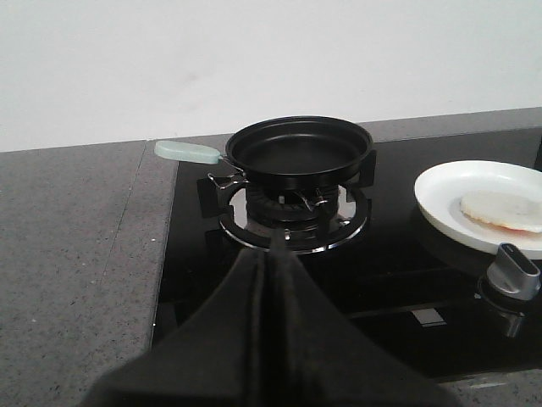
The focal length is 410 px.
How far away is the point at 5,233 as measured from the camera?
49.7 centimetres

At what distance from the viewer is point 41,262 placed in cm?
44.7

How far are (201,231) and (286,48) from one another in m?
0.361

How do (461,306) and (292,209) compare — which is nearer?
(461,306)

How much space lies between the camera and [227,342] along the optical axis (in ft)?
0.230

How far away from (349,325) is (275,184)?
0.336 m

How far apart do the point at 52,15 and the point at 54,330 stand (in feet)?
1.527

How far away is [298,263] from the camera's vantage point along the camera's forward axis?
0.109 meters

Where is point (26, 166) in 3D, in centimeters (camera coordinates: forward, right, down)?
(65.2, -38.2, -2.8)

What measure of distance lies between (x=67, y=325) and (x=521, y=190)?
1.704 ft

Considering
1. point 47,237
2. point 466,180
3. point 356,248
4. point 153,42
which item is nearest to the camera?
point 356,248

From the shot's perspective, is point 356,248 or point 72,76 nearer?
point 356,248

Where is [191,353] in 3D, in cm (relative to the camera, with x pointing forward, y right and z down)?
(6.6, -1.3, 2.6)

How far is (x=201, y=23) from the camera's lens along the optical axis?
25.43 inches

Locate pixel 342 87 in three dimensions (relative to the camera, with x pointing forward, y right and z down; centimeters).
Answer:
(73.1, 12.5, -17.0)

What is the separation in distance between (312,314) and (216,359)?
24 mm

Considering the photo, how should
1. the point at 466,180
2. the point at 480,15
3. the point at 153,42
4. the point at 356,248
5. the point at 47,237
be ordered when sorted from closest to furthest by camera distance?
the point at 356,248 → the point at 47,237 → the point at 466,180 → the point at 153,42 → the point at 480,15

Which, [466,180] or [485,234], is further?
[466,180]

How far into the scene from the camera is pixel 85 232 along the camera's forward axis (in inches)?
19.40

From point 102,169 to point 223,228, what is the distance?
0.276m

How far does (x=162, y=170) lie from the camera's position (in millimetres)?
628

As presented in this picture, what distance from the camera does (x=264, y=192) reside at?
0.478 meters

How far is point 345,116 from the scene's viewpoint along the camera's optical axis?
760mm
